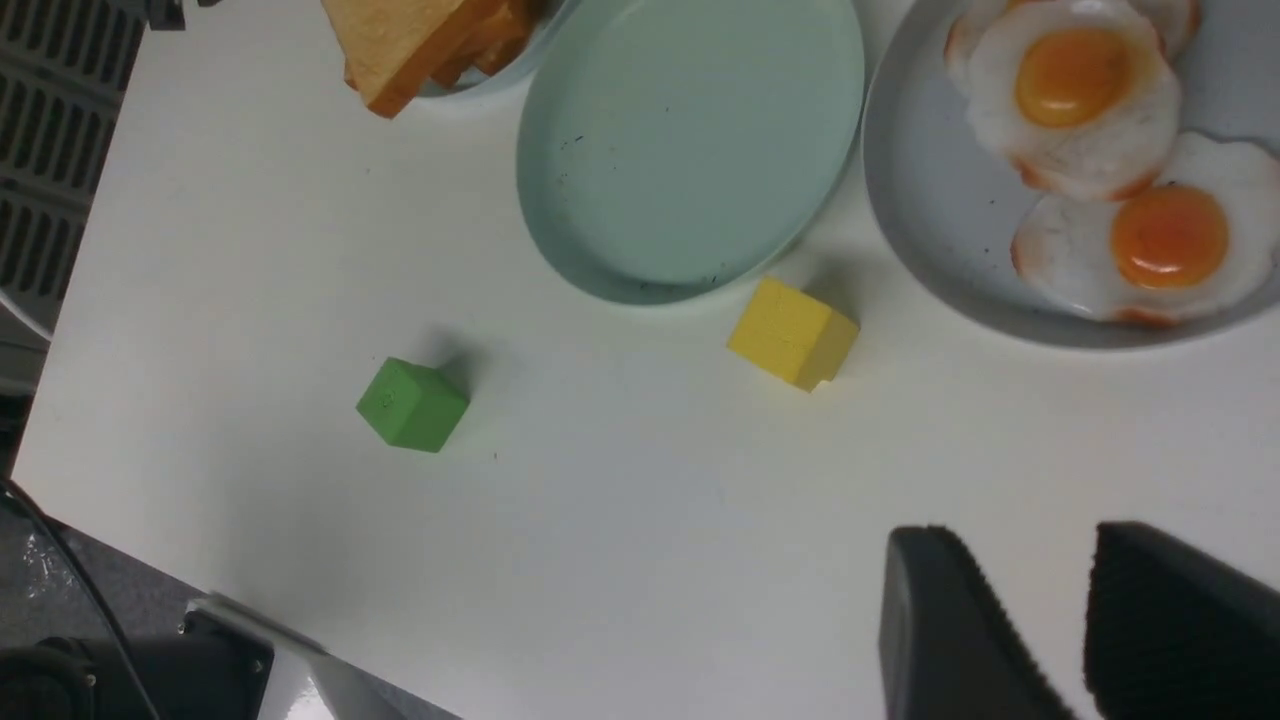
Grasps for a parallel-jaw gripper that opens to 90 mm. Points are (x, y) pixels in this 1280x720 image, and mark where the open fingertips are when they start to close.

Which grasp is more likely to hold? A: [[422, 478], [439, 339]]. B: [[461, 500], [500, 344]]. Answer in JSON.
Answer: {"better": "A", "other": "misses"}

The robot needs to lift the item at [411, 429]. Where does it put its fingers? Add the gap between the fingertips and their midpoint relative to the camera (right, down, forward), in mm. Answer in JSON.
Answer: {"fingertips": [[407, 482], [444, 333]], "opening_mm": 82, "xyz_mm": [-125, 17, 487]}

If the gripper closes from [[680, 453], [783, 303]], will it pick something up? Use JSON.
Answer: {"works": false, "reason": "finger_hits_object"}

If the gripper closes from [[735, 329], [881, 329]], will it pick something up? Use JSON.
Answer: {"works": true}

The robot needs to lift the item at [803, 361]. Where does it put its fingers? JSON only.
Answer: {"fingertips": [[783, 415], [824, 270]]}

